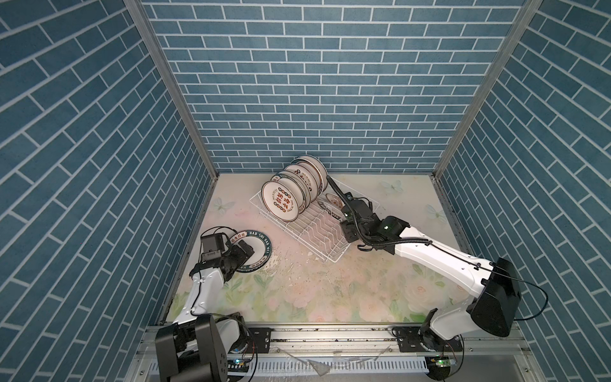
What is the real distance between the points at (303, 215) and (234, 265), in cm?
37.2
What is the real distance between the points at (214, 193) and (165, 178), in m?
0.30
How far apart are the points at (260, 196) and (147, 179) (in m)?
0.40
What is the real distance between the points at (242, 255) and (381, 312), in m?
0.52
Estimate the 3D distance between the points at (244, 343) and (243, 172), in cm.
82.5
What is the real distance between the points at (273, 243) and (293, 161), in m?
0.37
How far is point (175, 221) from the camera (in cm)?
93.8
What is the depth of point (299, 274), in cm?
89.4
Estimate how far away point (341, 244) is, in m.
0.96
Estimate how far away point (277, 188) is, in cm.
97.3
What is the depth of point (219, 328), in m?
0.58
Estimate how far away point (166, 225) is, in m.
0.88
